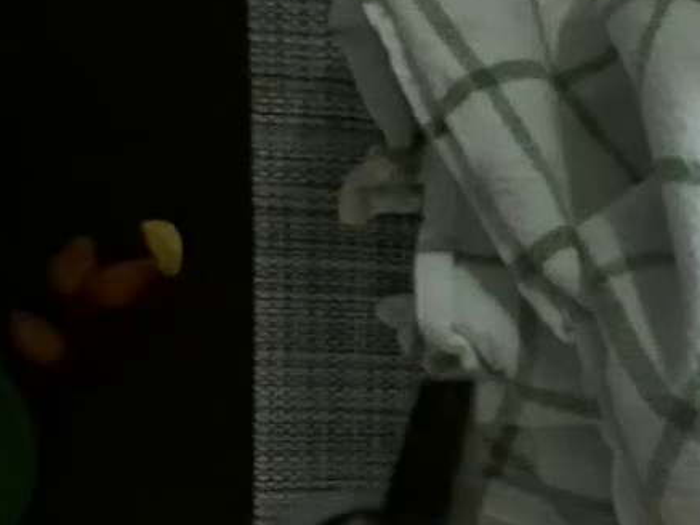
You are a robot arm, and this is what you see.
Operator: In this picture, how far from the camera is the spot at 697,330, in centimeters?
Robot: 18.8
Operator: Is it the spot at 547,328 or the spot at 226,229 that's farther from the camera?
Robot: spot at 226,229
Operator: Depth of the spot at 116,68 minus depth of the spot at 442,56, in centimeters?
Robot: 8.0
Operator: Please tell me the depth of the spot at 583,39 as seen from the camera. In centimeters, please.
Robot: 27.5
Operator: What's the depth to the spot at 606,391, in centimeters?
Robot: 20.5
